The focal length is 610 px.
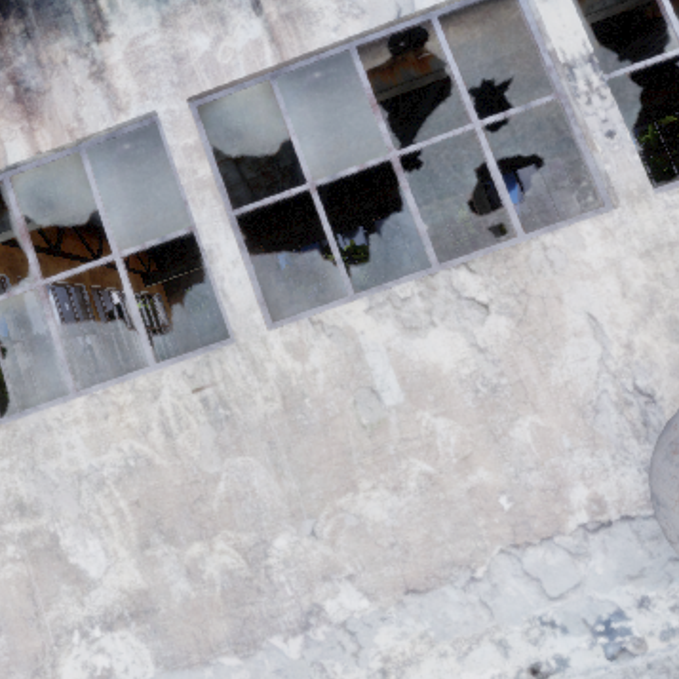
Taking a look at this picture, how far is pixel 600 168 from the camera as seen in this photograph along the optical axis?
648 centimetres

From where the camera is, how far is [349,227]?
24459mm

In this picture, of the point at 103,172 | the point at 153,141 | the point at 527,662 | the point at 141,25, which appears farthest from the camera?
the point at 153,141

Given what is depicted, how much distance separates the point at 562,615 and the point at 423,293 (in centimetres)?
331

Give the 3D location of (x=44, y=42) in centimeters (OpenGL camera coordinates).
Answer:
(-324, 327, -598)

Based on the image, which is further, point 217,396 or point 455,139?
point 455,139

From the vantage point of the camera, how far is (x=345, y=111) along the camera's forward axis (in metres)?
9.33

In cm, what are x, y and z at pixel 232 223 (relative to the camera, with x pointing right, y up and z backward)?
(-116, 126, -636)

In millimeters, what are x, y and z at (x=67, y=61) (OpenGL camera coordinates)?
(-2976, 3042, -6005)

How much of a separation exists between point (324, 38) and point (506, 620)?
610cm

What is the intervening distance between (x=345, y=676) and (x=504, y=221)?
1149 inches

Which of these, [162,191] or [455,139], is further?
[455,139]

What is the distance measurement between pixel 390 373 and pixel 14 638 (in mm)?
4729

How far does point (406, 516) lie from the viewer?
645 cm

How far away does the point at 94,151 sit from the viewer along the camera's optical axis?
11.7 meters

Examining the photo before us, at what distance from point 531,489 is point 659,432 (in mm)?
1332

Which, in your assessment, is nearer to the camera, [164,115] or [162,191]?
[164,115]

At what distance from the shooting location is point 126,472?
6272 mm

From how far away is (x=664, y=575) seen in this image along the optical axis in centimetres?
660

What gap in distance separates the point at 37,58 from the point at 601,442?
7.09 meters

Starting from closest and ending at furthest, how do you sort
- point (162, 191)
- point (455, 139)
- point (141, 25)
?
1. point (141, 25)
2. point (162, 191)
3. point (455, 139)

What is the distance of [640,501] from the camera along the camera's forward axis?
21.5ft

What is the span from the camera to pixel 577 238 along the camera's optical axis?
6.41 metres
